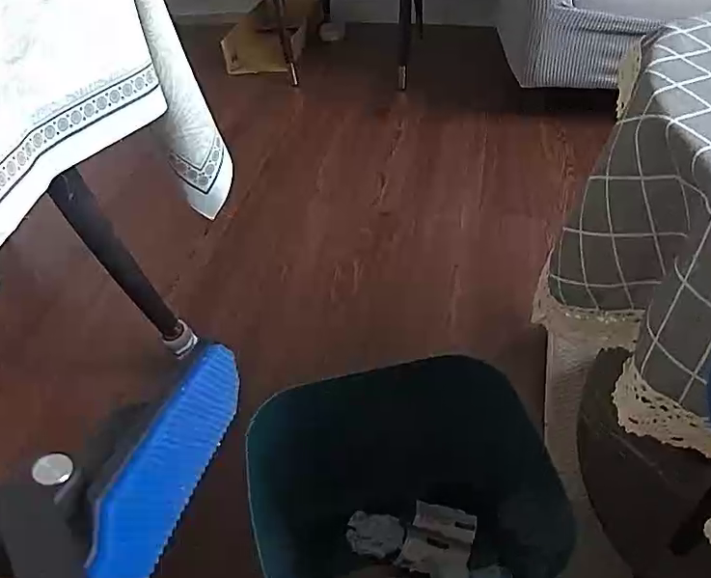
the dark green bin at (411, 507) z distance from camera:
67 cm.
distance the dark green bin at (411, 507) to the point at (539, 32):
92 cm.
sensor-to-point at (74, 178) distance:
59 cm.
depth to the point at (508, 178):
111 cm.
the point at (539, 32) depth from viewpoint:
107 cm.
